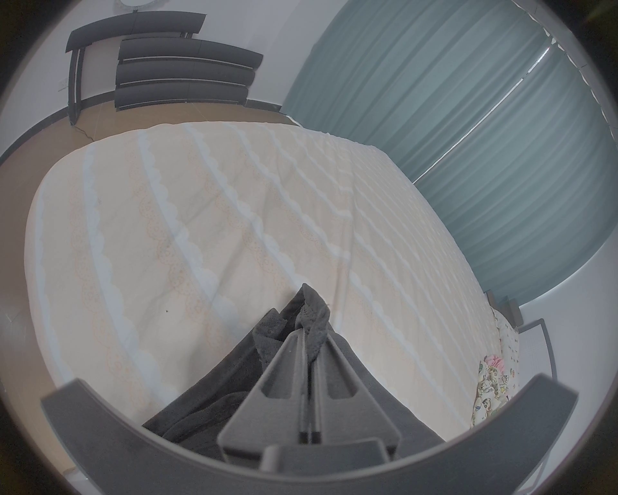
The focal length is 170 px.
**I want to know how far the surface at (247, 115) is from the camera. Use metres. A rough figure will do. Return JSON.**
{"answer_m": 1.29}

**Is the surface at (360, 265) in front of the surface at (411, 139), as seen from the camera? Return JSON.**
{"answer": true}

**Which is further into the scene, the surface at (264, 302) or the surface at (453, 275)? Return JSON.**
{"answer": "surface at (453, 275)"}

